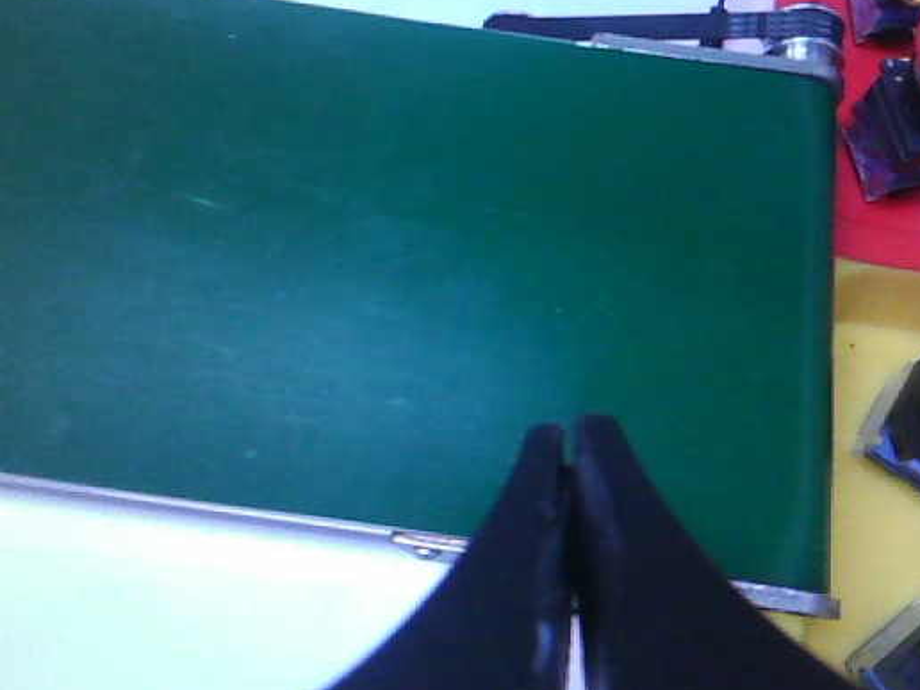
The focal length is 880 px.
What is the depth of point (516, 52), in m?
0.27
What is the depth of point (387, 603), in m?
0.28
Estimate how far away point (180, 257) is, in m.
0.24
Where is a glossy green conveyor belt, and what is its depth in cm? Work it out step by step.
Position in the image: (323, 250)
Edge pixels: (379, 522), (448, 27)
Apparent size = √((448 − 379)² + (522 − 27)²) = 500 px
True size ≈ 14.5 cm
Depth = focal length × true size / apparent size = 880 × 14.5 / 500 = 25.5 cm
